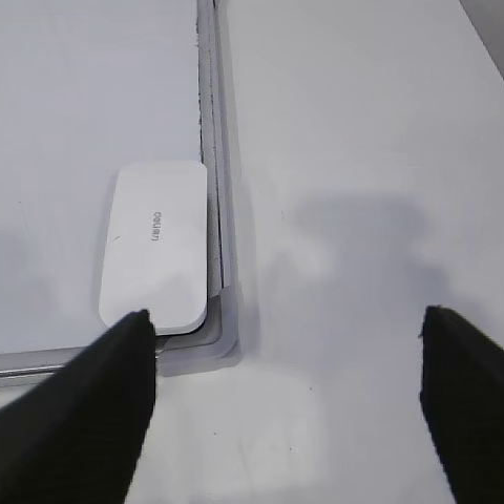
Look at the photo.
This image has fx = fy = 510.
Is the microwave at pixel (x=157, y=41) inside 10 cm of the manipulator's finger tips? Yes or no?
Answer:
Not visible
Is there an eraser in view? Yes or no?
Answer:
Yes
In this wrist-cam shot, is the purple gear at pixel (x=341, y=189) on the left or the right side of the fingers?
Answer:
Purple gear not visible
